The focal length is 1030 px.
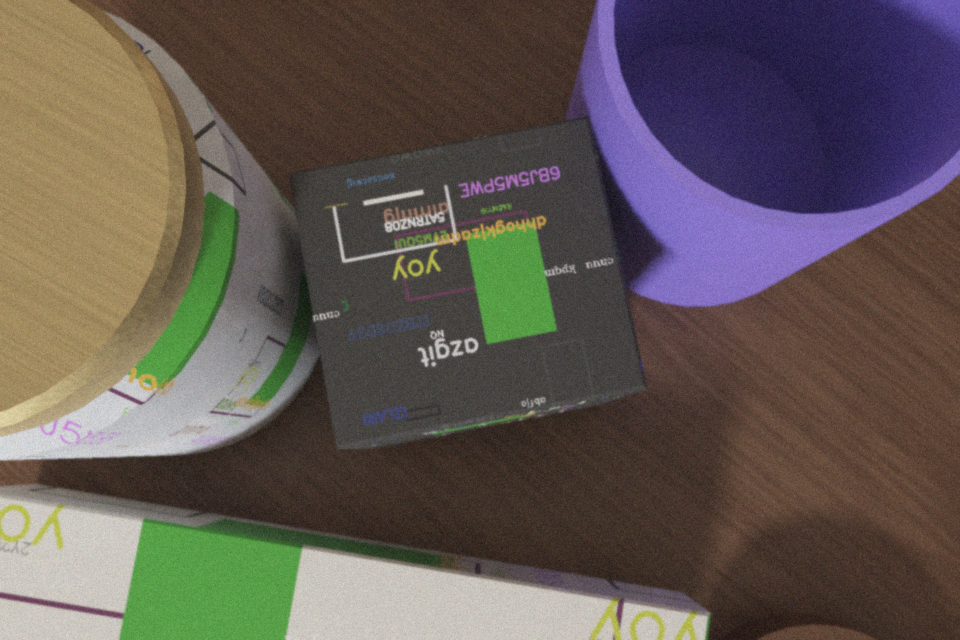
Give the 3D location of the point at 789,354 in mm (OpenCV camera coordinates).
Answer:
(89, 10, 294)

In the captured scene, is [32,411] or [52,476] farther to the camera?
[52,476]

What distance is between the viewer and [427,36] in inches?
12.05

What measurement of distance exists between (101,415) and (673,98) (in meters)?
0.192

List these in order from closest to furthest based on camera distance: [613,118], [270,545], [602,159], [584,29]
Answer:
[613,118], [602,159], [270,545], [584,29]

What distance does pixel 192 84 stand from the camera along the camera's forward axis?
182 mm

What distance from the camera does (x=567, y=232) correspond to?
0.707 ft

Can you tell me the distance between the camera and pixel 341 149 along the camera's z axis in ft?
0.990

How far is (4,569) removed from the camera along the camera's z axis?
0.250 m

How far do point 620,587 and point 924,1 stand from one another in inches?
6.30

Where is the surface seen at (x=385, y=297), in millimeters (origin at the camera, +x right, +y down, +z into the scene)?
(-20, -5, 214)

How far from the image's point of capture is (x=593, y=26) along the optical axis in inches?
8.03

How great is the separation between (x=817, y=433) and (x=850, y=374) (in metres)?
0.020

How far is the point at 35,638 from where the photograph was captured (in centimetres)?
24.8

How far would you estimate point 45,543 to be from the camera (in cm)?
25.1

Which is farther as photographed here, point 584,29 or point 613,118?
point 584,29

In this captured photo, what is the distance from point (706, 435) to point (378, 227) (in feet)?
0.412
